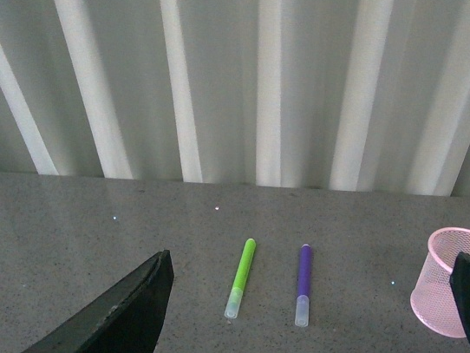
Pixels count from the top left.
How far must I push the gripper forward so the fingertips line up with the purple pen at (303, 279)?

26.2cm forward.

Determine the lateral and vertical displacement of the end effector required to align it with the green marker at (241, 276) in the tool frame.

Go 5.5cm left and 25.3cm down.

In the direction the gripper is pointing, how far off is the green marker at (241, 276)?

Estimated 26.2cm.

